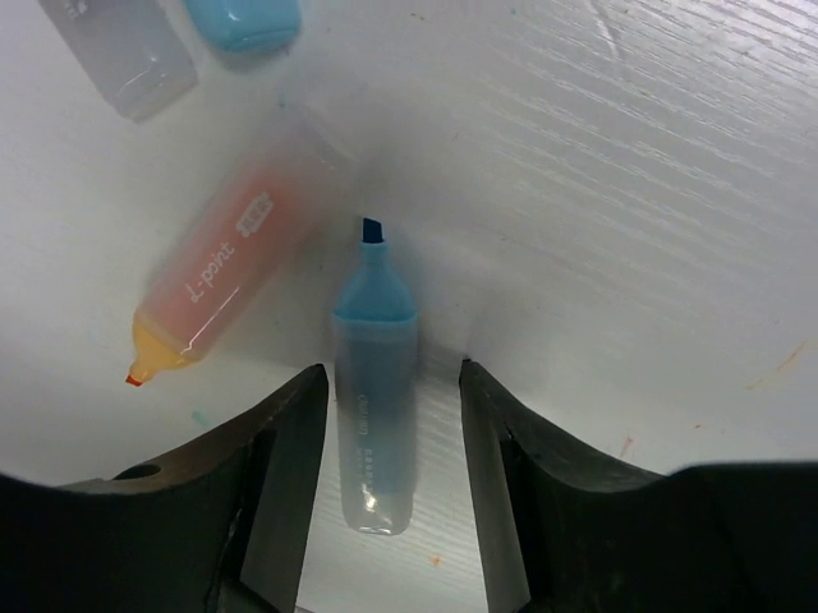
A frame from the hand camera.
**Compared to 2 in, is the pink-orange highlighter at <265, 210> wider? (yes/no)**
no

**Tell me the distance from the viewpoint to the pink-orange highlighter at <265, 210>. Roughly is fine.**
5 in

